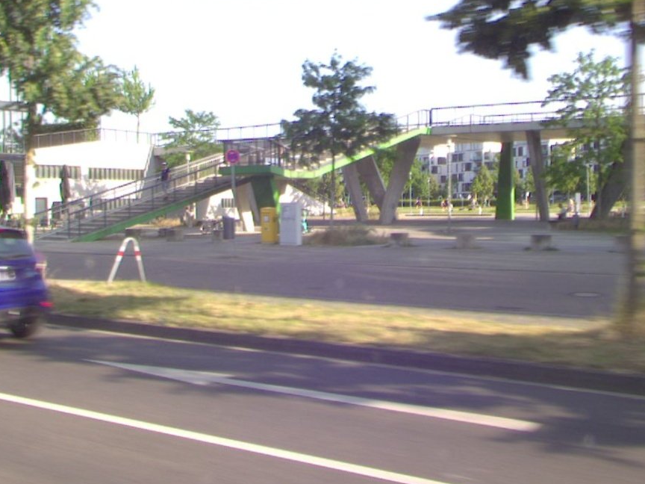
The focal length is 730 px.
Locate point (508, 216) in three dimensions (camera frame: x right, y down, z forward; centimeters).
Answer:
(1389, -187, 5513)

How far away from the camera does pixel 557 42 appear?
9.03 metres

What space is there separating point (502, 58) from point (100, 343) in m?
5.98

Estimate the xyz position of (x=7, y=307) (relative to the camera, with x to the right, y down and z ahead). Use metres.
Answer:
(-3.36, 0.67, 7.82)

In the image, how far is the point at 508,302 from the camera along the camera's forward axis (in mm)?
13157

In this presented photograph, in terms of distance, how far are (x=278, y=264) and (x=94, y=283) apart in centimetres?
616

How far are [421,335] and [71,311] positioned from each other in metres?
4.09

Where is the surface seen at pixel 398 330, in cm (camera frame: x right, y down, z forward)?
(89, 100, 866)

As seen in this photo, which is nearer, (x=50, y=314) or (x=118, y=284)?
(x=50, y=314)

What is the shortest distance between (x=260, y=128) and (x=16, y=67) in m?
43.5

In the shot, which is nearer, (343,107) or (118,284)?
(118,284)

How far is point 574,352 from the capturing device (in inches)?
292

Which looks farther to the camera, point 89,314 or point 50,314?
point 89,314

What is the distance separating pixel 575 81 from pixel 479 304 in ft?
90.3

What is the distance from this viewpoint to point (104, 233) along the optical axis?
32.5 m

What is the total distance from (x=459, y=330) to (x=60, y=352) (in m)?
4.61

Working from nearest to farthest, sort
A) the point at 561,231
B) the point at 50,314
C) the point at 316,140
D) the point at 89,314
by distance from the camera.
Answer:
the point at 50,314 < the point at 89,314 < the point at 316,140 < the point at 561,231

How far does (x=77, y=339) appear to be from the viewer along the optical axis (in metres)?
9.11

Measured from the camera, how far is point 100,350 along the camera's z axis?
330 inches

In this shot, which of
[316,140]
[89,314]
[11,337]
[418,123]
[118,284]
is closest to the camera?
[11,337]

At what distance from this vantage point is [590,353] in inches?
288

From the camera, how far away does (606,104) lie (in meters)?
38.9

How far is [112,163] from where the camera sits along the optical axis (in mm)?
57868
